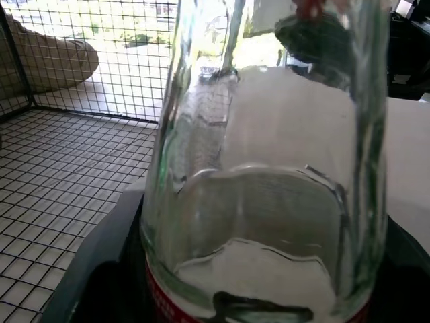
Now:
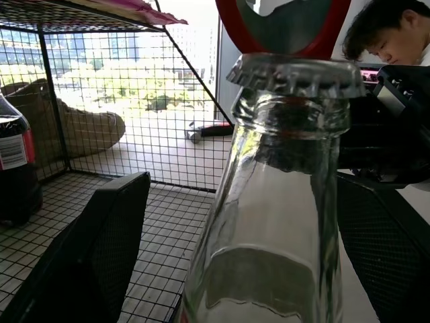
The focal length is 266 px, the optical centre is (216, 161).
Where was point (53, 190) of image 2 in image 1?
[15, 127]
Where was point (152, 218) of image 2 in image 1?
[135, 158]
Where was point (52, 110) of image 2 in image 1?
[2, 29]
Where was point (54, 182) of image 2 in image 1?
[16, 119]
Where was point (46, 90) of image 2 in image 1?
out of view
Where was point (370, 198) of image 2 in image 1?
on the gripper
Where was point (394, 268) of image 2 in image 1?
on the gripper
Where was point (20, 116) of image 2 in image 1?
out of view
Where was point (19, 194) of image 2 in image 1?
out of view
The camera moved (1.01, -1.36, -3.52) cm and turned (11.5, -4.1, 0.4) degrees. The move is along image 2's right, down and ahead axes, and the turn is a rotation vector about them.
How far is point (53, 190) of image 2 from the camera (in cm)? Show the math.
In image 1: (15, 127)
Lens distortion: small
With the camera's turn undone = (15, 127) rotated by (-11.5, 4.1, -0.4) degrees = (44, 182)
Shift in x = 44 - 53 = -9 px, too small to triangulate
Depth by eye ≈ 35.5 cm
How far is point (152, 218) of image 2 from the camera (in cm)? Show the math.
In image 1: (135, 158)
Lens distortion: small
With the camera's turn undone = (135, 158) rotated by (-11.5, 4.1, -0.4) degrees = (154, 212)
Shift in y = 212 - 218 = -6 px, too small to triangulate
Depth by eye ≈ 29.7 cm
